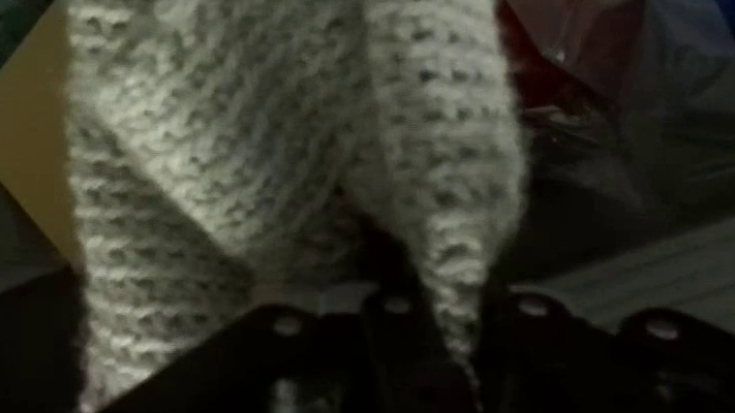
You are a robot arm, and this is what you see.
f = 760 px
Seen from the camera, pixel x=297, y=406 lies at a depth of 11.8 centimetres.
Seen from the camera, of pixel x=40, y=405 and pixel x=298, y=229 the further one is pixel x=40, y=405.
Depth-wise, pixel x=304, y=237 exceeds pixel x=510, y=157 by 2.0 centimetres.
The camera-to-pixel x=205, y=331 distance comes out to 15.3 centimetres.
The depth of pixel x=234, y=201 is 14.8 centimetres.
